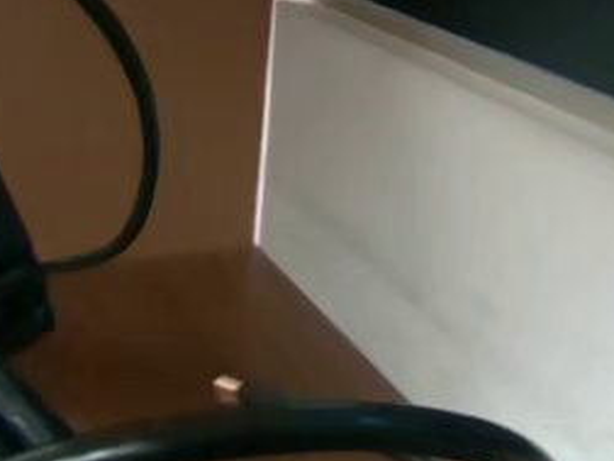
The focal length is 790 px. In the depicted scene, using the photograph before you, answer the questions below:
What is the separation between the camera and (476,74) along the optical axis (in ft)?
2.42

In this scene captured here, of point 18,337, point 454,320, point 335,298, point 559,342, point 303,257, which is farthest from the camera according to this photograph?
point 303,257

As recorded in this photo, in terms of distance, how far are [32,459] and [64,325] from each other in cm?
94.6

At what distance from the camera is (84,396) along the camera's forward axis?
33.93 inches

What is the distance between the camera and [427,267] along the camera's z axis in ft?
2.76

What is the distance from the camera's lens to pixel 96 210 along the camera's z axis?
1109mm

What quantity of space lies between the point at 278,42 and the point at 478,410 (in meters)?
0.58

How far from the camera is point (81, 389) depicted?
875 mm

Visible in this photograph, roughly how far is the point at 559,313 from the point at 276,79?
1.962 feet

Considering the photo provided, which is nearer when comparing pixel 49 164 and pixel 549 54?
pixel 549 54

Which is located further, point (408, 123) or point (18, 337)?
point (408, 123)

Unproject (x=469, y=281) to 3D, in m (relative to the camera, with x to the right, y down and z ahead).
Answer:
(0.163, 0.051, 0.776)

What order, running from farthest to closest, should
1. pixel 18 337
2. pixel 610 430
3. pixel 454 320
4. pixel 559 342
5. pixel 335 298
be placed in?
pixel 335 298 > pixel 454 320 > pixel 559 342 > pixel 610 430 > pixel 18 337

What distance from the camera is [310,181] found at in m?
1.07

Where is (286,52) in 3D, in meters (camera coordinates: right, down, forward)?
(-0.023, -0.236, 1.096)

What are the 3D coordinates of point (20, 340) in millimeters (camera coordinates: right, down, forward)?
(-75, 29, 220)

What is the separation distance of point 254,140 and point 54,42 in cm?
29.0

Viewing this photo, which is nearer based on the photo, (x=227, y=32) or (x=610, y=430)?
(x=610, y=430)

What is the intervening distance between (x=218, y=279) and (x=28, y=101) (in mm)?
323

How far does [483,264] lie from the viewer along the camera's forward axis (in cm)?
75.4

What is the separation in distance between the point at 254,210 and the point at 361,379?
376mm

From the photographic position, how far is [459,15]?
3.149 feet

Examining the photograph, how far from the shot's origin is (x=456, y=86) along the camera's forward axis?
76.8 centimetres
